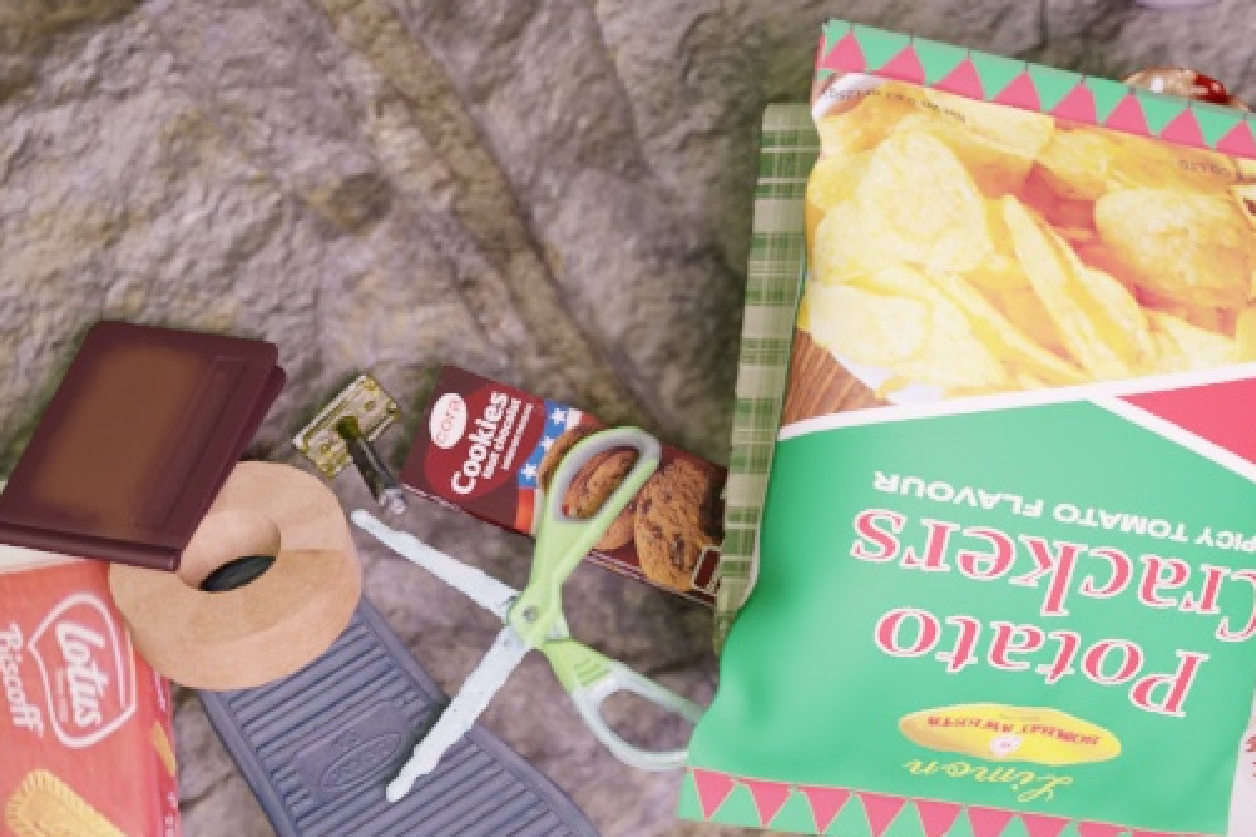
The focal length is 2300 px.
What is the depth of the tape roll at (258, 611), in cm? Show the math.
Edges: (142, 656), (338, 498)
Real size ≈ 9.7 cm
Apparent size = √((338 − 142)² + (656 − 498)²) = 252 px
Distance from the camera = focal length × real size ÷ apparent size = 2300 × 9.7 ÷ 252 = 88.5 cm
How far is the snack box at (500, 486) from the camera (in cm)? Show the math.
Edges: (418, 423), (722, 539)
Real size ≈ 12.7 cm
Apparent size = √((722 − 418)² + (539 − 423)²) = 325 px
Distance from the camera = focal length × real size ÷ apparent size = 2300 × 12.7 ÷ 325 = 89.9 cm
